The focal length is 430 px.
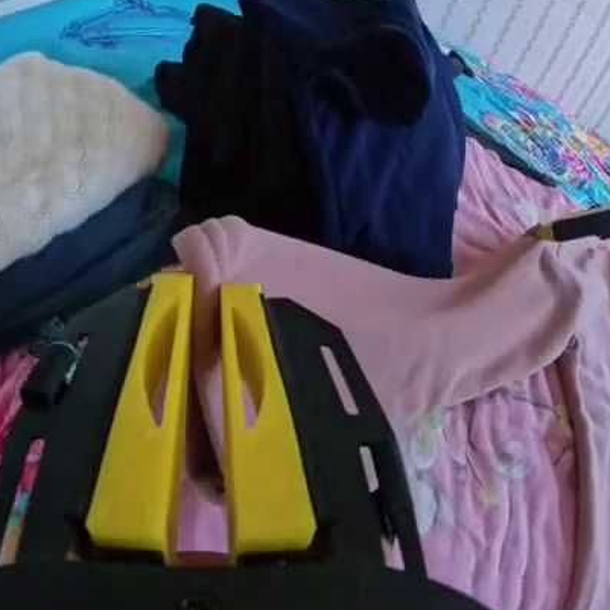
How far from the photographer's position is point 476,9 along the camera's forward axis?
1570 mm

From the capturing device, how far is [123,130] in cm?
35.5

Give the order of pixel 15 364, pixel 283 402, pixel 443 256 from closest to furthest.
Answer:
1. pixel 283 402
2. pixel 15 364
3. pixel 443 256

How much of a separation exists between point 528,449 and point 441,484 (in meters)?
0.122

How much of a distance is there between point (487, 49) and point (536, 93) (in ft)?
0.980

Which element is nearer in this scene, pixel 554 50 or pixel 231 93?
pixel 231 93

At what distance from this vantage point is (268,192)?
14.03 inches

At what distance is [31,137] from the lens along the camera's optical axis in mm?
315

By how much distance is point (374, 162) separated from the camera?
363 mm

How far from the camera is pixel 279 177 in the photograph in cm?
34.9

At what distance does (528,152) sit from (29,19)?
3.847 ft

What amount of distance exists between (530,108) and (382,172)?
1406 mm

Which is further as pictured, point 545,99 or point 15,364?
point 545,99

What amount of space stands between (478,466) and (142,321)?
0.348 metres

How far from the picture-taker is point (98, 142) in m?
0.338

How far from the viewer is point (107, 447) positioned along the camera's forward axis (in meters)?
0.069

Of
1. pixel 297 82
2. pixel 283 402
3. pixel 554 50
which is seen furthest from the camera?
pixel 554 50

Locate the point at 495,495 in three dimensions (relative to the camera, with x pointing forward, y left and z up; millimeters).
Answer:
(341, -170, -164)

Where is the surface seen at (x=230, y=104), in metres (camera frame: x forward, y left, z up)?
(0.384, 0.068, 0.196)

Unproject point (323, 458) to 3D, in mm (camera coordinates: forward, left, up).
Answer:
(77, -4, -28)

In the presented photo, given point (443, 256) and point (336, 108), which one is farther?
point (443, 256)

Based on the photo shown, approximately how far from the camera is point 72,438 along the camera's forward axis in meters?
0.068

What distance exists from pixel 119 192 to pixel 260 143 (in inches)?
5.36
